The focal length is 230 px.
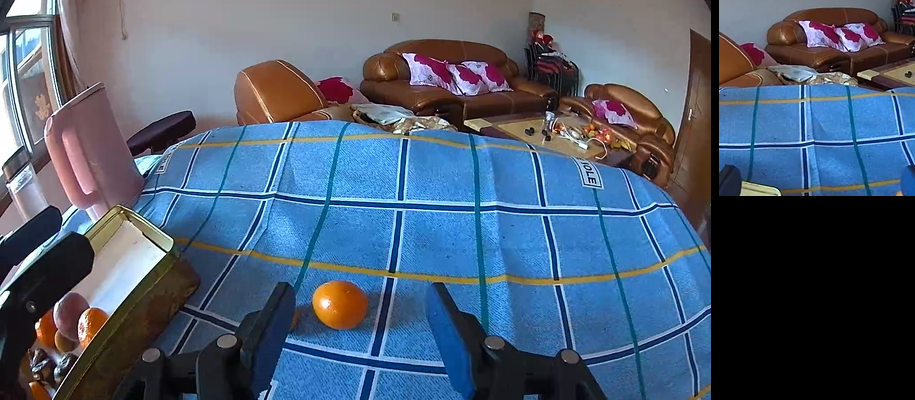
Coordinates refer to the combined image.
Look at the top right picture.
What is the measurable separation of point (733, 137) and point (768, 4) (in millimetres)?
2546

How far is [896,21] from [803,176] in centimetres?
405.6

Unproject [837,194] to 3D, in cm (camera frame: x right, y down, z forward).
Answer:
(2.5, 11.8, 26.2)

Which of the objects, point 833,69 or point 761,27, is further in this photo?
point 761,27

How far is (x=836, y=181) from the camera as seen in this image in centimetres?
28.1

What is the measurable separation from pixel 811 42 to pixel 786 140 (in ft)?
7.036

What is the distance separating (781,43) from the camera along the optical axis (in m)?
2.481

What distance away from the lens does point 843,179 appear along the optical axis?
0.283 metres

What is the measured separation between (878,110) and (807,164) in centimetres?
14.3

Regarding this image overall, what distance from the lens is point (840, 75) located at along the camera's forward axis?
1412 mm

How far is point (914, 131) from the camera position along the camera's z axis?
343 millimetres

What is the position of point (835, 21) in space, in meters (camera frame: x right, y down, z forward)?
(0.246, -1.012, 2.887)

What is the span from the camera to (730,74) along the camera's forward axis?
43.90 inches

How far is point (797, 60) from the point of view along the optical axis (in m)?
2.213

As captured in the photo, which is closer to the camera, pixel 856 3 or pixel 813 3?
pixel 813 3

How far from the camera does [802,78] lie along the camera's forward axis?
1442 millimetres

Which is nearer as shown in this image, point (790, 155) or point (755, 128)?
point (790, 155)

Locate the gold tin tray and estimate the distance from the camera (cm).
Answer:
[759,191], 21.2 cm
